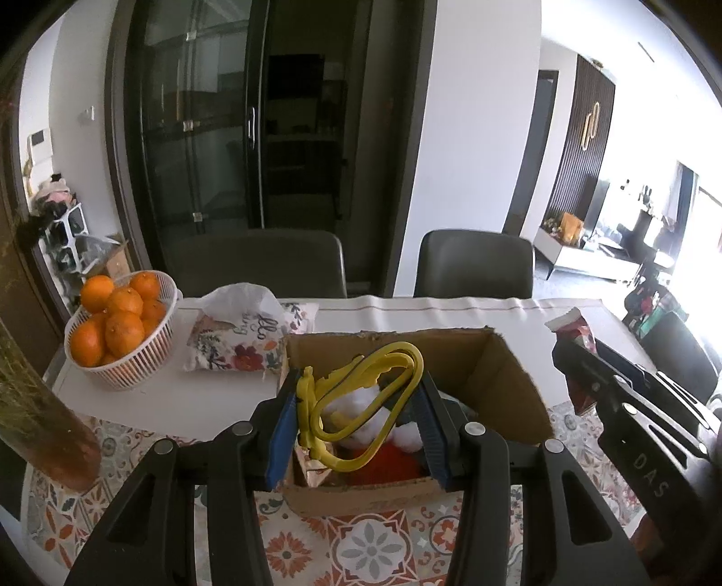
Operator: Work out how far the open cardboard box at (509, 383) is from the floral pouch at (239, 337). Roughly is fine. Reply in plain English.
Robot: It's about 35 centimetres.
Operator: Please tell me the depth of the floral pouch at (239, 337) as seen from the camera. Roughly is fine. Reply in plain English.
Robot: Roughly 37 centimetres from the viewpoint.
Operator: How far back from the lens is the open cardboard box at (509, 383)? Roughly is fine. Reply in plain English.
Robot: Close to 26 centimetres.
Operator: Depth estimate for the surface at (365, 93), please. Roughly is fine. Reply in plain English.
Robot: It's 107 centimetres away.
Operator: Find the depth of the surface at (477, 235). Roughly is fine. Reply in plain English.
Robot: Maybe 62 centimetres.
